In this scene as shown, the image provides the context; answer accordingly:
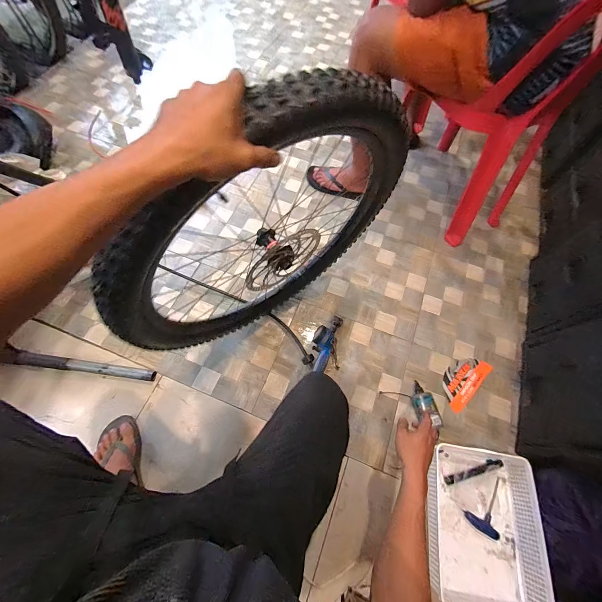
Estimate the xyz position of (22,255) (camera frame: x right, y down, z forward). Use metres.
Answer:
(-0.208, -0.034, 0.216)

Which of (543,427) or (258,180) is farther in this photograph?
(258,180)

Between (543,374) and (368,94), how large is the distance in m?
0.926

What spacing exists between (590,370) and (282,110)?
93.2cm

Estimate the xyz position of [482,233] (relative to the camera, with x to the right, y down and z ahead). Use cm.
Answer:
(75.1, -27.9, 119.2)

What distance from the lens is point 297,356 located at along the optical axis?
91.7cm

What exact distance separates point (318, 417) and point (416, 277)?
2.345 feet

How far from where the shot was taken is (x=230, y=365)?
0.905m

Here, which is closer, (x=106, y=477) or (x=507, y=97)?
(x=106, y=477)

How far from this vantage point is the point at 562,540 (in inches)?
25.43

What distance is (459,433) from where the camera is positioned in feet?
2.859

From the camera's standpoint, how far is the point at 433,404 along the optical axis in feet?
2.807

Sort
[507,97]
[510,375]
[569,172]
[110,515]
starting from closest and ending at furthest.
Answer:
[110,515]
[507,97]
[510,375]
[569,172]

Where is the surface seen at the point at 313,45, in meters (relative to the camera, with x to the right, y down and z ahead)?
(0.077, -1.580, 1.788)

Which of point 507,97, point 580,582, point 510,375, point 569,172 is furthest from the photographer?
point 569,172

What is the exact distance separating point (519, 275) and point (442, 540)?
0.929 m

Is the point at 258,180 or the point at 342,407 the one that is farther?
the point at 258,180

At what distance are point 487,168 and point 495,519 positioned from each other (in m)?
1.025

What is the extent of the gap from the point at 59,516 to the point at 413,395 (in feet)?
2.743

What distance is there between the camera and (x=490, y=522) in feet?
2.432

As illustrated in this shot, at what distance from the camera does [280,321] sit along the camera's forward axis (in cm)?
97.3

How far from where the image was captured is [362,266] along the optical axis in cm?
109.4

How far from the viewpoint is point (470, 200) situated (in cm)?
101.4
